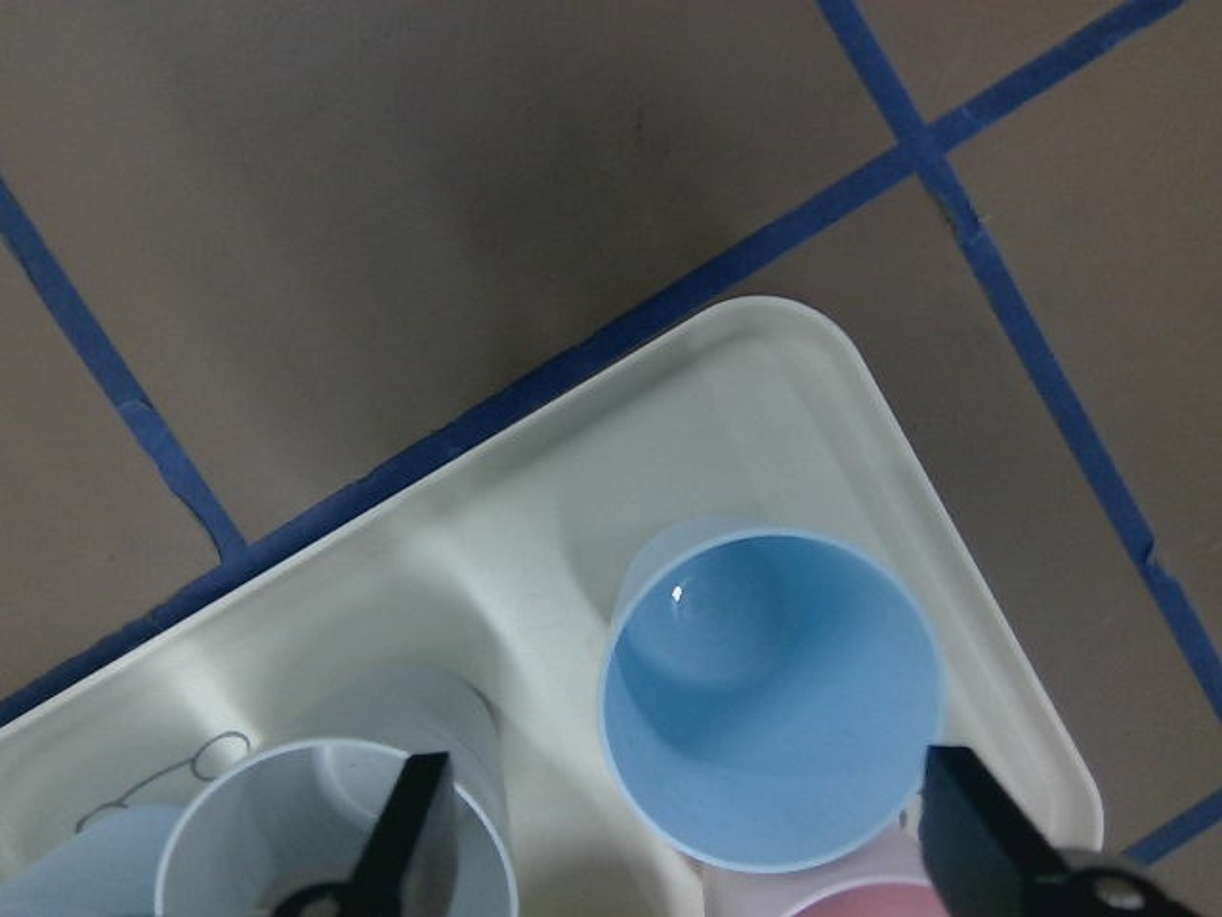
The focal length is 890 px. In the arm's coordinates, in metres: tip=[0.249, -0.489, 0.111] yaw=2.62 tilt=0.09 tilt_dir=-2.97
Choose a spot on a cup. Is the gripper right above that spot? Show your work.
Cup: pixel (774, 686)
Spot straight below the gripper: (637, 639)
Offset right in the image ≈ 0.040 m
Offset up in the image ≈ -0.015 m
Image right, in the arm's axes = (cos(yaw), sin(yaw)) = (cos(2.62), sin(2.62)) = (-0.867, 0.498)
Image up, in the arm's axes = (-sin(yaw), cos(yaw)) = (-0.498, -0.867)
Move = offset right * image right + offset up * image up = 0.040 * (-0.867, 0.498) + (-0.015) * (-0.498, -0.867) = (-0.027, 0.033) m
Goal = tip + move = (0.249, -0.489) + (-0.027, 0.033) = (0.222, -0.456) m
Length of the move = sqrt((-0.027)^2 + 0.033^2) = 0.043 m
Lined up (within 0.02 m)? 0.043 >= 0.02, so no
